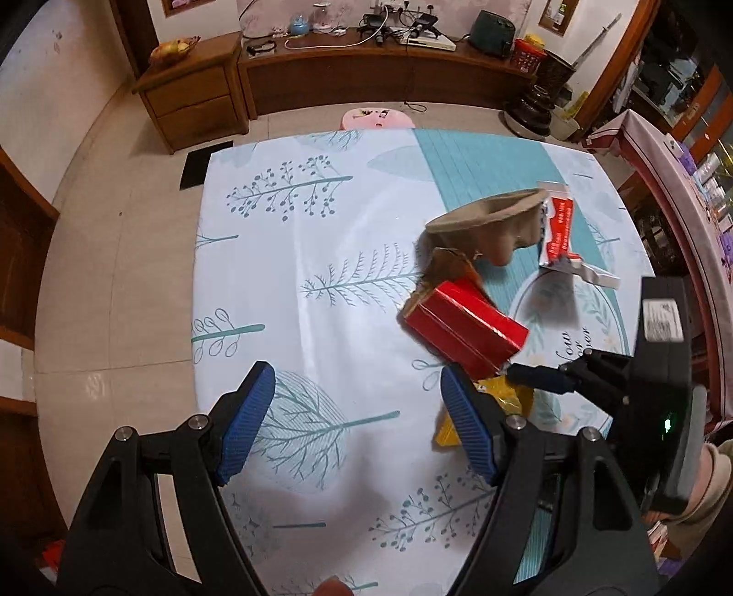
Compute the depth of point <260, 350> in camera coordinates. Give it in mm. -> about 198 mm
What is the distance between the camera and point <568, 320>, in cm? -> about 22.5 cm
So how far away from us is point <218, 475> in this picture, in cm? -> about 6.1 cm
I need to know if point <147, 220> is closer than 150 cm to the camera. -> yes
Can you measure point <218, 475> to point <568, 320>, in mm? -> about 300 mm
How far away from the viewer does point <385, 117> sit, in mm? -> about 789 mm
